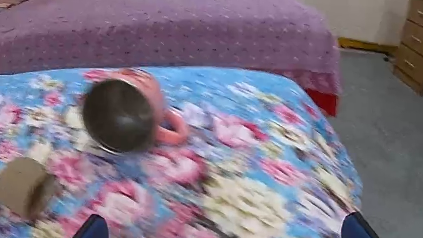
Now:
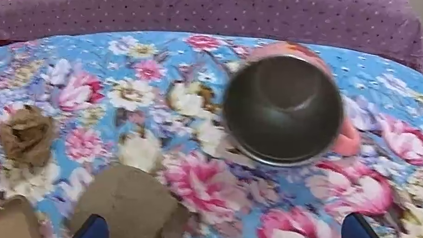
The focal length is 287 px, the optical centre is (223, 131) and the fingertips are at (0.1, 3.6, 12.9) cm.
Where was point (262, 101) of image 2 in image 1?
[102, 112]
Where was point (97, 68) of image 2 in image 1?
[20, 99]
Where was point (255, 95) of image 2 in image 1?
[97, 108]
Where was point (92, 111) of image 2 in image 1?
[14, 129]
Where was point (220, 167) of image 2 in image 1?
[83, 157]
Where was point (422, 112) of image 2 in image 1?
[261, 107]
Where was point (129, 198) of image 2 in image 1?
[17, 173]
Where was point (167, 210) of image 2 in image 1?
[38, 178]
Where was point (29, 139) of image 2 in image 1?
out of view
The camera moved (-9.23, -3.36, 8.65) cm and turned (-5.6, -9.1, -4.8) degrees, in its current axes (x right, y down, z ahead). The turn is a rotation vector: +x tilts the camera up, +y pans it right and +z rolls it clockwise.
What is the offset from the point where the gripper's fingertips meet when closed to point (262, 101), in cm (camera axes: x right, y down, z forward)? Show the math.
Match in image 1: (102, 112)
Lens distortion: too large to triangulate
Depth by eye ≈ 20.2 cm
Right of the camera = (x − centre x) × depth / focal length = (262 − 223) × 20.2 / 287 = 2.7 cm
Down from the camera = (y − centre y) × depth / focal length = (101 − 131) × 20.2 / 287 = -2.1 cm
Offset = (right, down, depth) − fingertips = (2.7, -2.1, 20.2) − (0.1, 3.6, 12.9) = (2.6, -5.7, 7.3) cm
Between the fingers? no
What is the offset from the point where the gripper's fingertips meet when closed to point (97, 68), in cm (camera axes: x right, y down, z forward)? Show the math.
Match in image 1: (20, 99)
Lens distortion: too large to triangulate
Depth by eye ≈ 27.4 cm
Right of the camera ≈ -13.1 cm
Down from the camera ≈ -6.5 cm
Offset = (right, down, depth) − fingertips = (-13.1, -6.5, 27.4) − (0.1, 3.6, 12.9) = (-13.2, -10.1, 14.5) cm
Between the fingers? no
